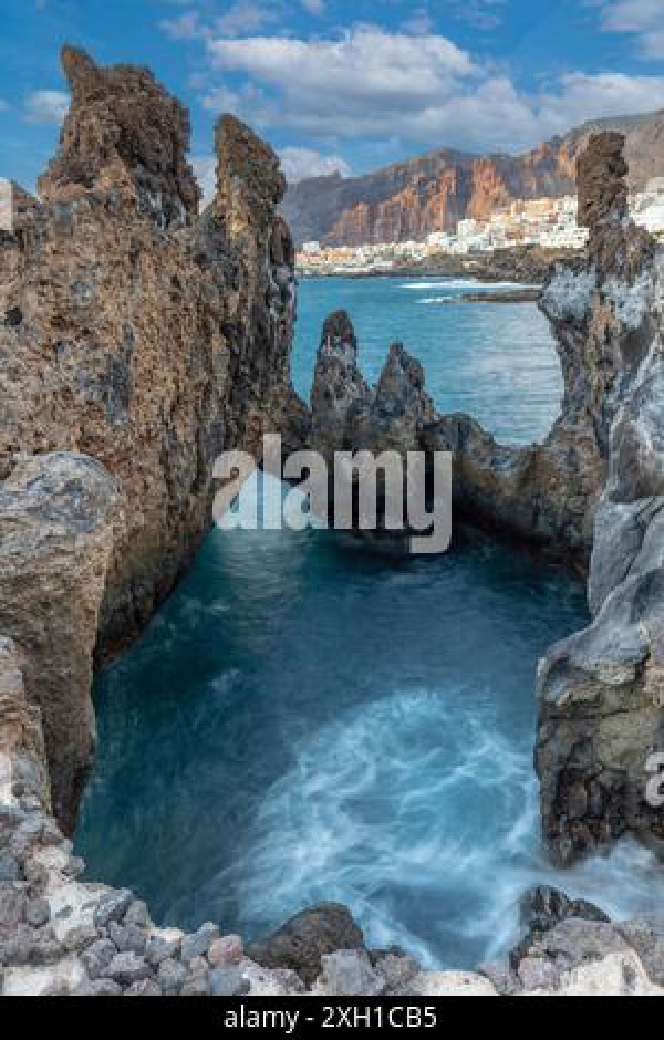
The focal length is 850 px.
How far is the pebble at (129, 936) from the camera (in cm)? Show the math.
Endpoints: (108, 936), (146, 936)
Physical span ≈ 29.9 cm
Apparent span = 146 - 108 = 38 px
Depth = focal length * physical span / apparent span = 850 * 29.9 / 38 = 668.8 cm
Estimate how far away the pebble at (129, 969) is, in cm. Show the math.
Endpoints: (106, 969), (148, 969)
Physical span ≈ 32.4 cm
Apparent span = 148 - 106 = 42 px
Depth = focal length * physical span / apparent span = 850 * 32.4 / 42 = 655.7 cm
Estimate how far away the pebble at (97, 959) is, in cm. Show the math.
Endpoints: (99, 939), (99, 977)
Physical span ≈ 30.1 cm
Apparent span = 977 - 939 = 38 px
Depth = focal length * physical span / apparent span = 850 * 30.1 / 38 = 673.3 cm
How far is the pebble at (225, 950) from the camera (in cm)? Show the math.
Endpoints: (207, 952), (243, 952)
Physical span ≈ 28.7 cm
Apparent span = 243 - 207 = 36 px
Depth = focal length * physical span / apparent span = 850 * 28.7 / 36 = 677.6 cm
